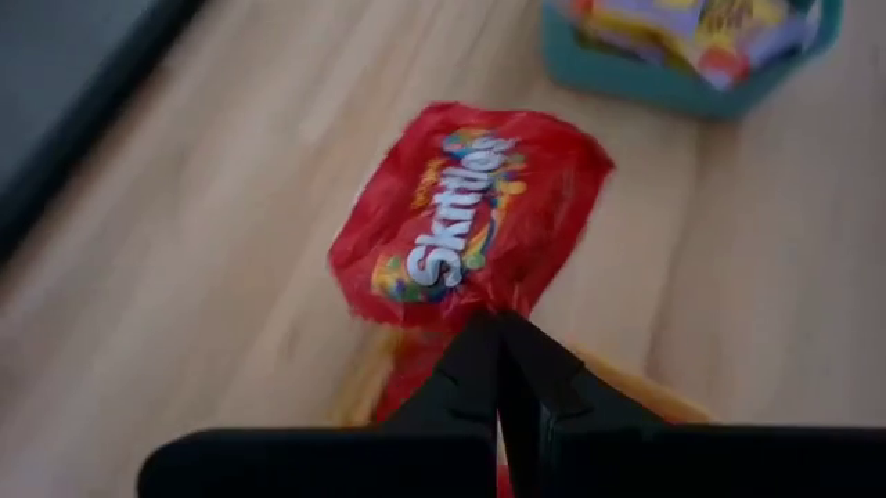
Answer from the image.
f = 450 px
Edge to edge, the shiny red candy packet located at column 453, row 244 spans 6.3 cm.
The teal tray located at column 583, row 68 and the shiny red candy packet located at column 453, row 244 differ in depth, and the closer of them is the shiny red candy packet.
